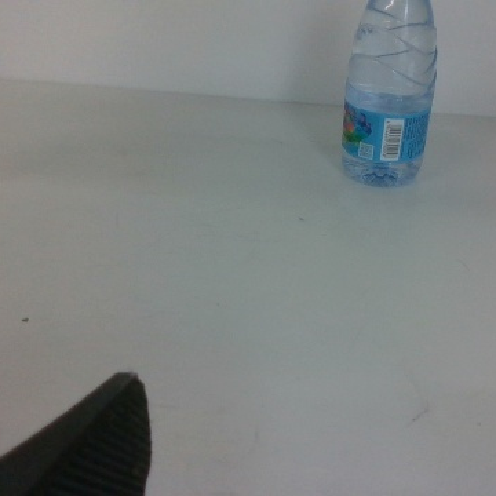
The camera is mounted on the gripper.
With the gripper as reference, the bottle seen at (391, 66) sits to the right.
In my own camera frame, to point at the bottle seen at (391, 66) I have to go up.
The forward distance from the fingertips along the gripper's pointing direction to the bottle seen at (391, 66) is 13.9 inches.
